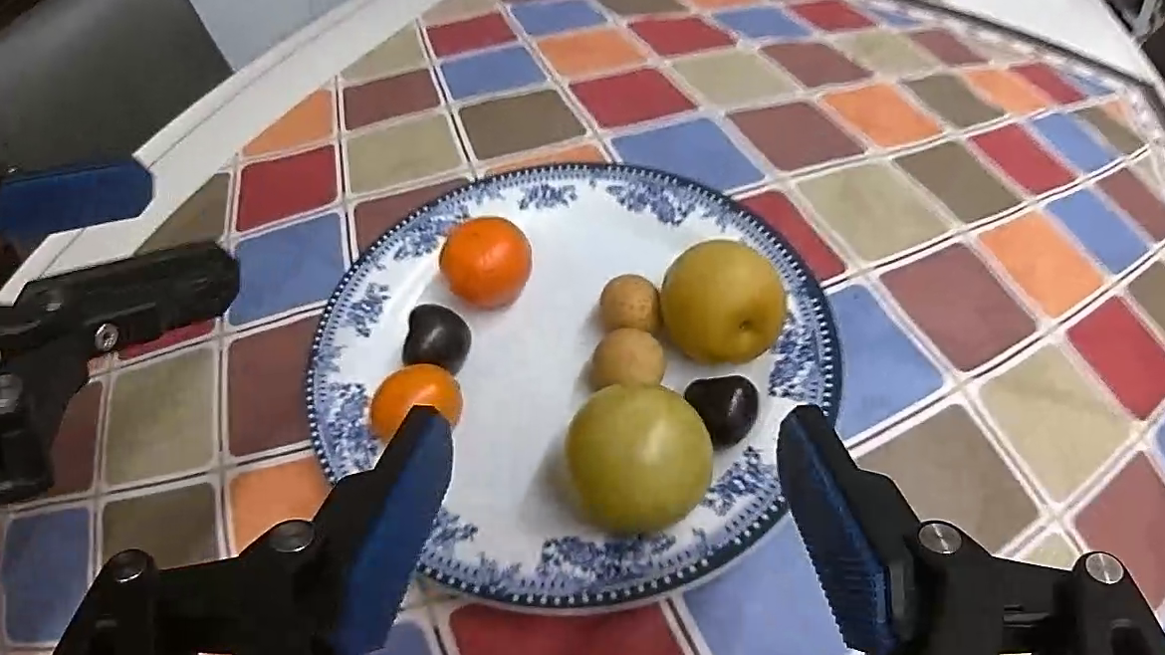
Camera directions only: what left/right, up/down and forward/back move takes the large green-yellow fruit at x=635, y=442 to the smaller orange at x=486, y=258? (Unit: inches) 2.3 in left / 2.1 in up / 2.9 in forward
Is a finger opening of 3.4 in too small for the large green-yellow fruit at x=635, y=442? no
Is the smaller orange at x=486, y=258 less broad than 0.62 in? no
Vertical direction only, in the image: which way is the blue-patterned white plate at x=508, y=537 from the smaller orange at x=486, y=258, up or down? down
